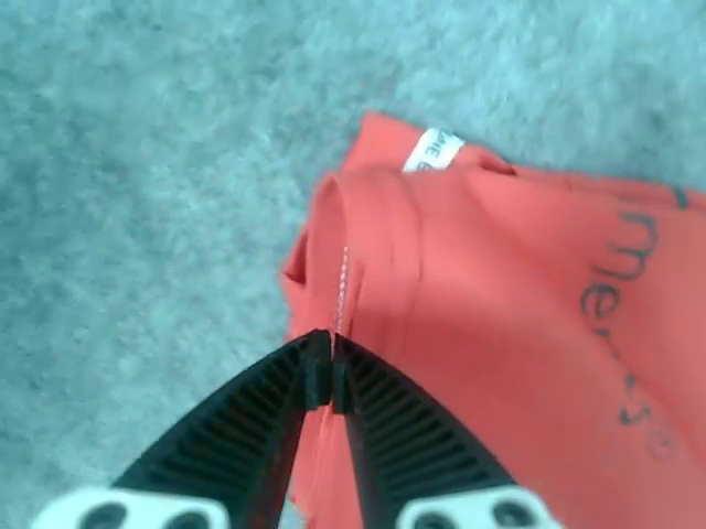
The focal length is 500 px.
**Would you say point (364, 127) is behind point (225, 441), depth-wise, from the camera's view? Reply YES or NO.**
YES.

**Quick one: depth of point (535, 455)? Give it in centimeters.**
14.8

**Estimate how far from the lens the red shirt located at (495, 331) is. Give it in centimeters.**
13.6

